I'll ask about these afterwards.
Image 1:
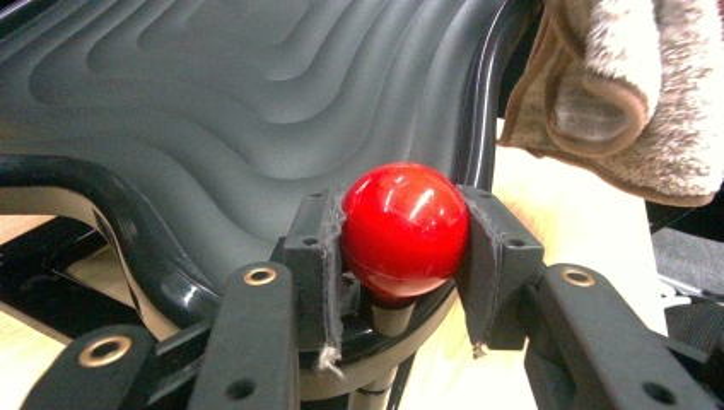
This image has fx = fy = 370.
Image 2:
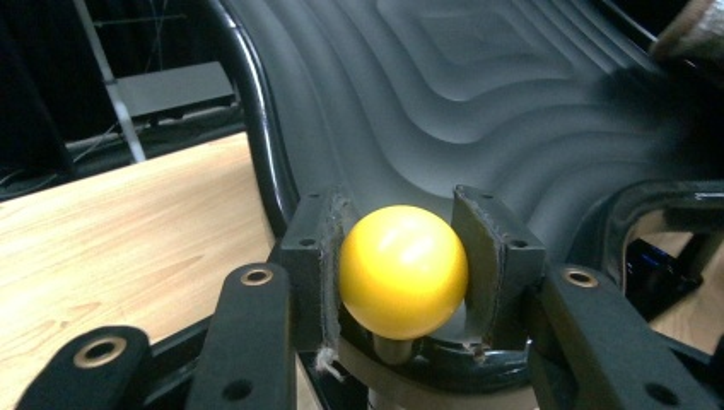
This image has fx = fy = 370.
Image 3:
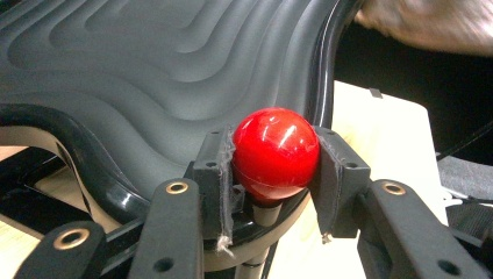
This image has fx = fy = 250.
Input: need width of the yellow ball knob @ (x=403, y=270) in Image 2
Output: 3.2 cm
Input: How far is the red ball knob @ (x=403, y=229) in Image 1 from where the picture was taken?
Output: 8.5 cm
